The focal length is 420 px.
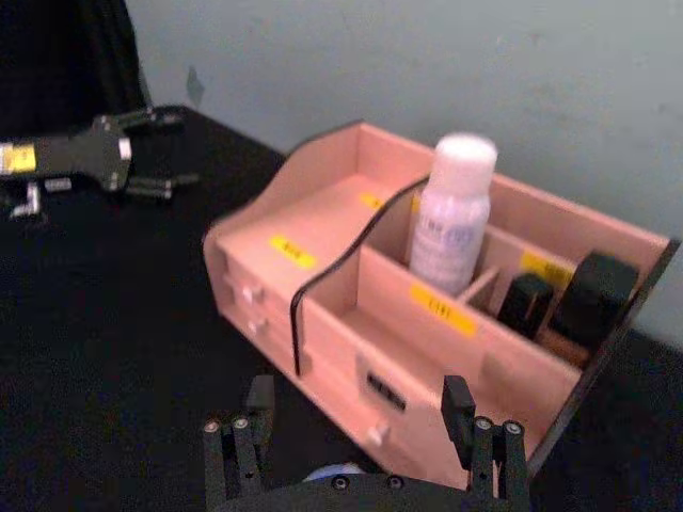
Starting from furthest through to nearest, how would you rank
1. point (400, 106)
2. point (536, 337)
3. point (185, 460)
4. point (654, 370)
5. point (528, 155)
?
point (400, 106) > point (528, 155) > point (654, 370) > point (185, 460) > point (536, 337)

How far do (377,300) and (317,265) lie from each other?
5.3 cm

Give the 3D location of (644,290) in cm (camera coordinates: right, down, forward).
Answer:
(16.5, 1.9, 22.5)

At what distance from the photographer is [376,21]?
0.450 m

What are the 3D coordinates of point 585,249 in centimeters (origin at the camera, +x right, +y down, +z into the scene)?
(17.7, -0.5, 30.0)

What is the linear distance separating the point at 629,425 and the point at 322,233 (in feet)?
0.905

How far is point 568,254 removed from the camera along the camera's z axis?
31.1 centimetres

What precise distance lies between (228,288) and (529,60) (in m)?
0.332

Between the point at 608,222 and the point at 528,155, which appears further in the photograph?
the point at 528,155

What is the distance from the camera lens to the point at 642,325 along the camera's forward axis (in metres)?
0.394

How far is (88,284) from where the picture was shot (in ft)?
1.405

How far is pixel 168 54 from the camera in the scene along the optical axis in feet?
2.623

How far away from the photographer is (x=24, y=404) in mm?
322

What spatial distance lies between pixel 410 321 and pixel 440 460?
0.303 ft

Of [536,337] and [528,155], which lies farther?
[528,155]

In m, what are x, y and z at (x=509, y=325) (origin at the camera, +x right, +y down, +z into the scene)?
(0.109, 0.045, 0.268)

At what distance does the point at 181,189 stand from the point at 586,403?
37.4cm

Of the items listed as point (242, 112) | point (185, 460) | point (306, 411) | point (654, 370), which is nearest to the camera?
point (185, 460)

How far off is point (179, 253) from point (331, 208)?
7.61 inches

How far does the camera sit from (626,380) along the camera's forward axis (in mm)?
340

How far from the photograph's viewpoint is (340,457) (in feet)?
0.959

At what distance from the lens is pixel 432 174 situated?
0.251 metres

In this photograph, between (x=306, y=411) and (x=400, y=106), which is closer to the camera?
(x=306, y=411)
